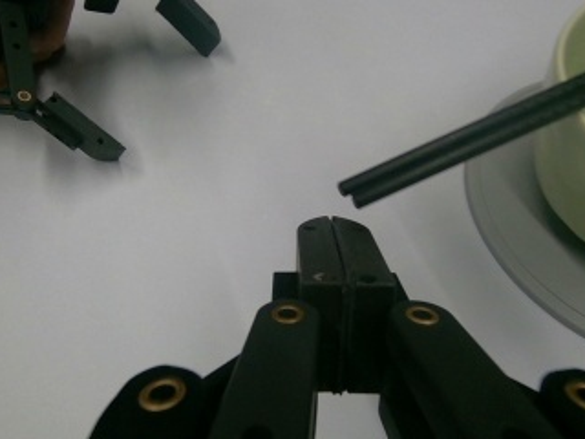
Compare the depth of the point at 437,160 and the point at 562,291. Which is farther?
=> That's the point at 562,291.
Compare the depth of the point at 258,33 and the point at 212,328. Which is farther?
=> That's the point at 258,33.
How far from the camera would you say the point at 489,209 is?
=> I'd estimate 18.1cm.
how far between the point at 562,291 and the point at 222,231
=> approx 14.7cm
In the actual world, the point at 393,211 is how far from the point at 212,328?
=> approx 9.8cm
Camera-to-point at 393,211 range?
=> 18.8cm, roughly.
